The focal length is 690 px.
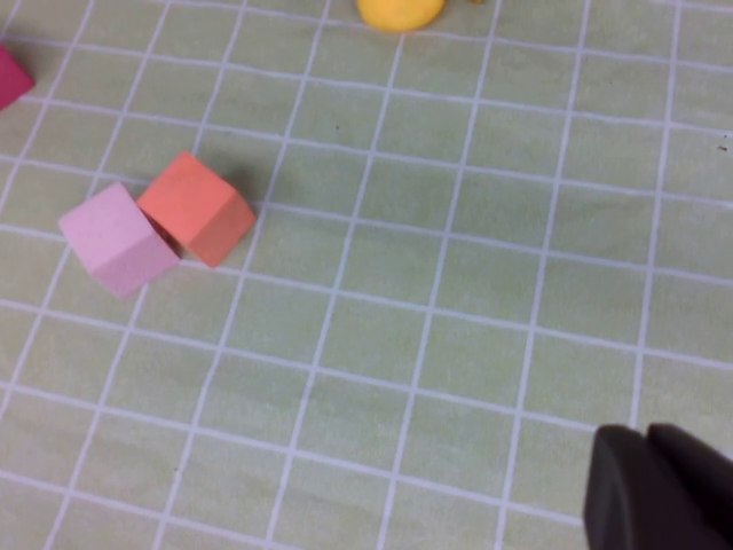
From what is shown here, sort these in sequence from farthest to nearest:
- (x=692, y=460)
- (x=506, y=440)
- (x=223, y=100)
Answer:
(x=223, y=100)
(x=506, y=440)
(x=692, y=460)

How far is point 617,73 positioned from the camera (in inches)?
14.87

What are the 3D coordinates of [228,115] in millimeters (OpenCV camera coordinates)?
(-77, -100, 396)

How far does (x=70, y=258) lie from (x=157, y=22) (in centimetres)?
15.7

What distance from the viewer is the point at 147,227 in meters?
0.34

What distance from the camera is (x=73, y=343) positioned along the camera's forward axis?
0.36 m

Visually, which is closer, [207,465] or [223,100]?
[207,465]

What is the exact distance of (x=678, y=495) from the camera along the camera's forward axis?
0.09 metres

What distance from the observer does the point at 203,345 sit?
0.35 meters

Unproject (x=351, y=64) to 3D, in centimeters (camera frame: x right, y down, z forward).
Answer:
(-0.7, -13.0, 39.9)

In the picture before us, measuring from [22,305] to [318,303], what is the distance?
0.16 m

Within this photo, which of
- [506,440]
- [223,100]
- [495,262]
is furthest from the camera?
[223,100]

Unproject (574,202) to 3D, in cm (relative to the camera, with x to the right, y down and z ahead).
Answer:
(10.7, -4.5, 35.5)

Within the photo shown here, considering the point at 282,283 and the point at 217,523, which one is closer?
the point at 217,523

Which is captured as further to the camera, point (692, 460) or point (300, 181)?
point (300, 181)

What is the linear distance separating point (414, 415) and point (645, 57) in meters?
0.23

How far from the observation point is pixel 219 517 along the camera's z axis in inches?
12.73

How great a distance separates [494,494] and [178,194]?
204 millimetres

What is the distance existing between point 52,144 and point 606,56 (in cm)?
31.4

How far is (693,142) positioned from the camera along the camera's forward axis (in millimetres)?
359

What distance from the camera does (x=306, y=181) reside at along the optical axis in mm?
376

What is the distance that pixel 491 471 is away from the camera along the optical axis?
0.32 m

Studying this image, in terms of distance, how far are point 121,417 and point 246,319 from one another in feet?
0.25
